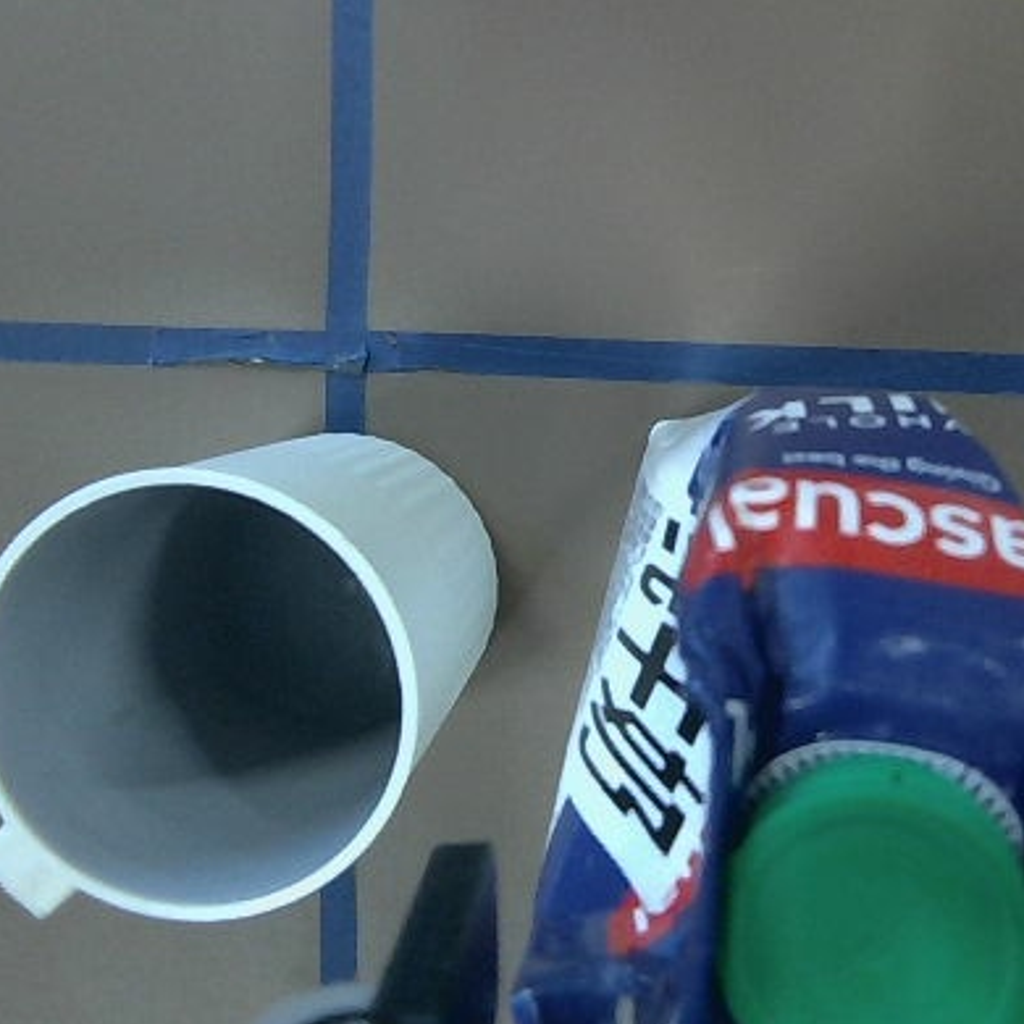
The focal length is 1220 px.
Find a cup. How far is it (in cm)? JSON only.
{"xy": [219, 652], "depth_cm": 29.9}
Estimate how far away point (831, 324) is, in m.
0.29
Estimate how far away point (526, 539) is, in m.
0.31
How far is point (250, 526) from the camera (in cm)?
30.1
